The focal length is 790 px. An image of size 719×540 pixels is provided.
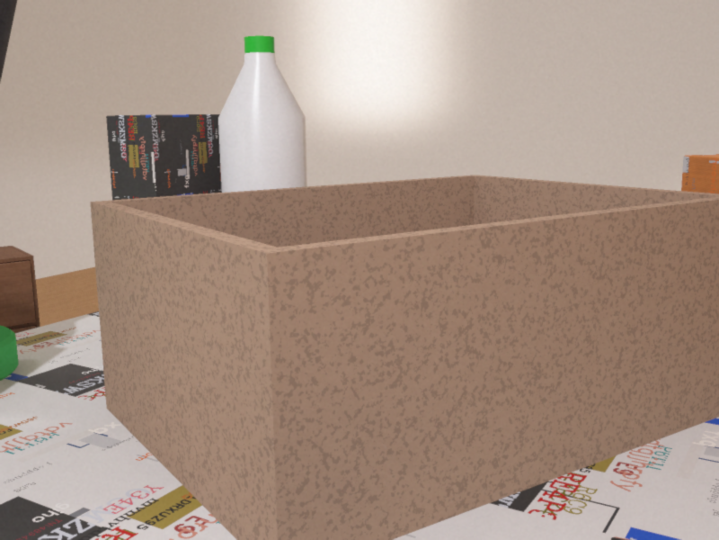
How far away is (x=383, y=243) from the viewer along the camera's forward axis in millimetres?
406

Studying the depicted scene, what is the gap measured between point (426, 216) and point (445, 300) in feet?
1.180

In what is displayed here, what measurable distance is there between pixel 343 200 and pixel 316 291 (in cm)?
35.1

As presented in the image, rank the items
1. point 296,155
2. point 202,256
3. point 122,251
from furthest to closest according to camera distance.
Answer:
point 296,155, point 122,251, point 202,256

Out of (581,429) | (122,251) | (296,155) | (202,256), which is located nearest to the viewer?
(202,256)

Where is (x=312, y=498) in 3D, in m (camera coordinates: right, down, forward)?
(-0.024, 0.117, 0.405)

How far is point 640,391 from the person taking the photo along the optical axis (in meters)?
0.549

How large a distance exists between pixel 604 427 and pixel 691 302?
0.116m

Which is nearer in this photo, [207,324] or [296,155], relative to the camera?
[207,324]

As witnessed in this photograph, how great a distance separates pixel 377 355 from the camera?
415 mm

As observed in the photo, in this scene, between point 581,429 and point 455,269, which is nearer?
point 455,269

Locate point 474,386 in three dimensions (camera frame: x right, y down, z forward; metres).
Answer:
(0.067, 0.068, 0.458)

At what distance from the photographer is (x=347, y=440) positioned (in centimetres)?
41.2

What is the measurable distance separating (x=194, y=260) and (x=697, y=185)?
433 millimetres

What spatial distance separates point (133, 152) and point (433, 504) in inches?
18.84

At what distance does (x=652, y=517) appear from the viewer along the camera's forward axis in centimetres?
46.1

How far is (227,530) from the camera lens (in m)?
0.453

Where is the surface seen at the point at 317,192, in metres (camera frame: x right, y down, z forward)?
(-0.038, -0.070, 0.713)

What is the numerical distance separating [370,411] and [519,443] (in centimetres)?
12.1

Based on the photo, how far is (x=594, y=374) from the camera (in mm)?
518

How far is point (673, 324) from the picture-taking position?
559 millimetres

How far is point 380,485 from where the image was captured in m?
0.430
